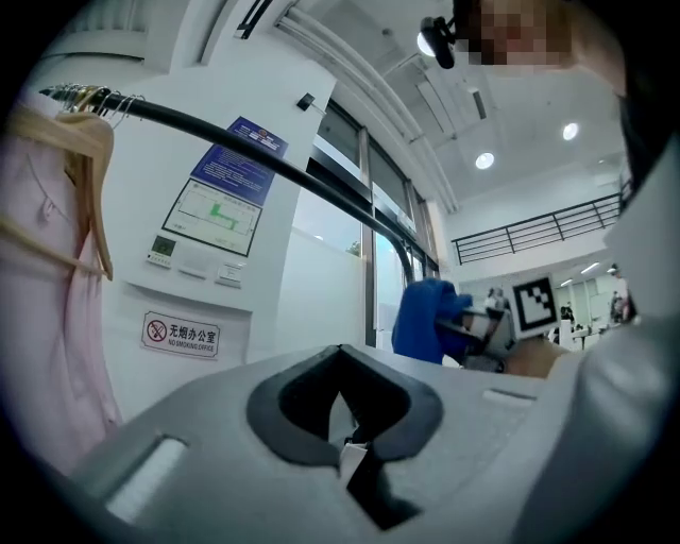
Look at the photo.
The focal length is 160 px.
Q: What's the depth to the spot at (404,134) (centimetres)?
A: 258.3 centimetres
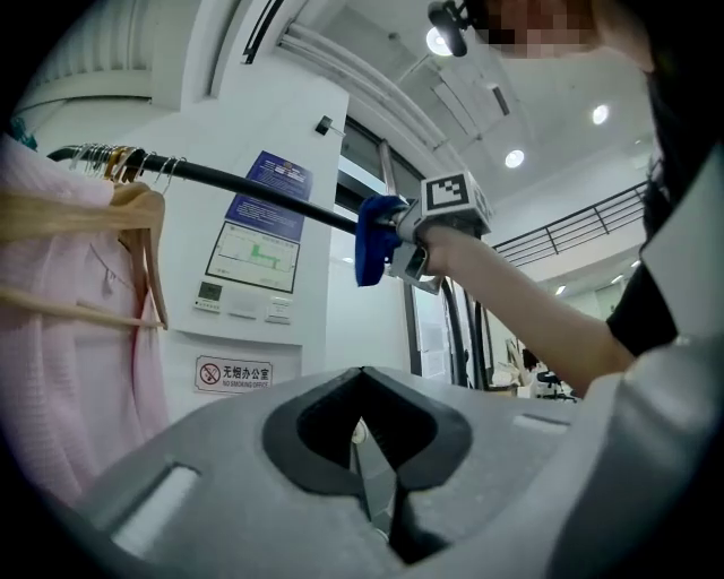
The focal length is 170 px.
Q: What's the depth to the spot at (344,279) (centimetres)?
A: 117.4 centimetres
